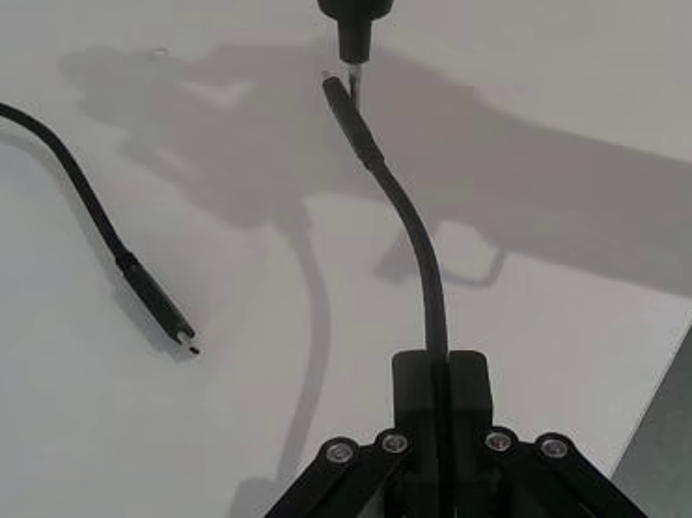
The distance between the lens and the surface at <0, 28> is 0.331 m.
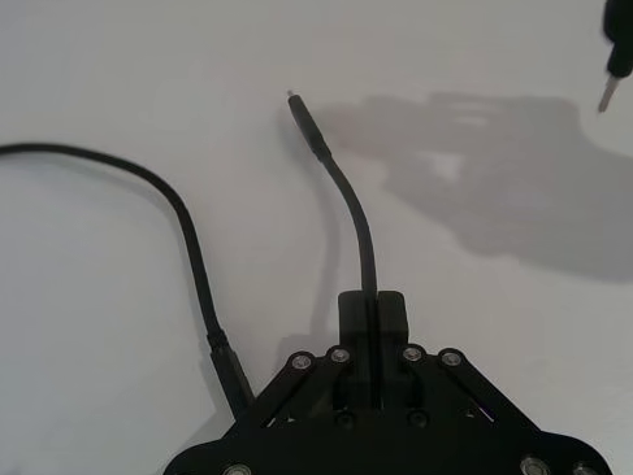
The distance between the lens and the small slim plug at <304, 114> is 0.254 m.
